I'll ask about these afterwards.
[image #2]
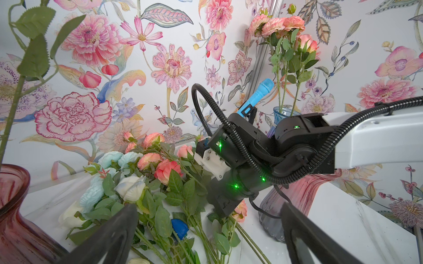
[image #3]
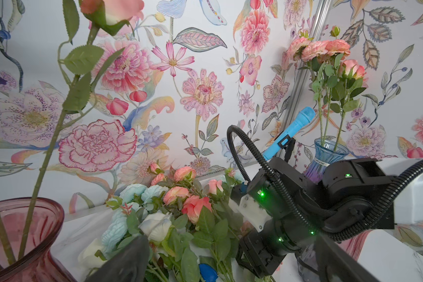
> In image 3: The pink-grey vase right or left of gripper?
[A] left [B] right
A
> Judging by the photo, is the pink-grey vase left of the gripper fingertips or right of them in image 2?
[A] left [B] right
B
